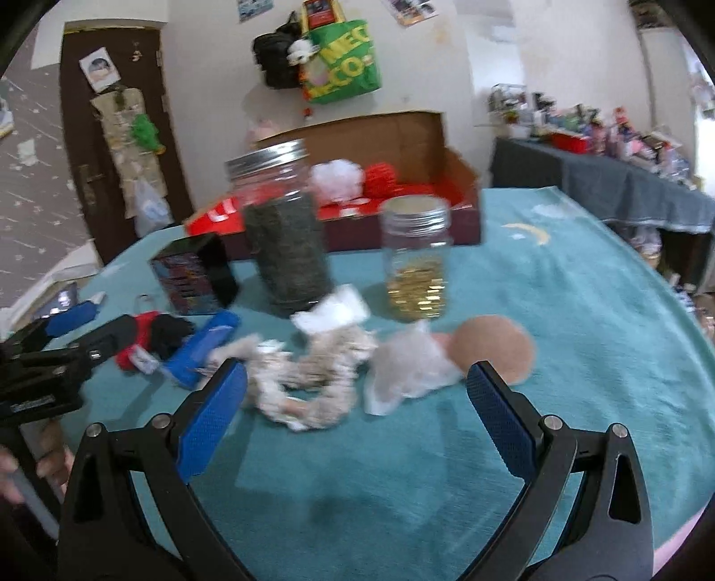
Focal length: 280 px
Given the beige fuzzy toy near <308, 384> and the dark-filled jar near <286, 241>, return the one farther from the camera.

the dark-filled jar

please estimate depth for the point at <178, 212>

approx. 1464mm

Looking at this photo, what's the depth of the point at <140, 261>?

approx. 433mm

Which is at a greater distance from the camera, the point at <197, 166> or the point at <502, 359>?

the point at <197, 166>

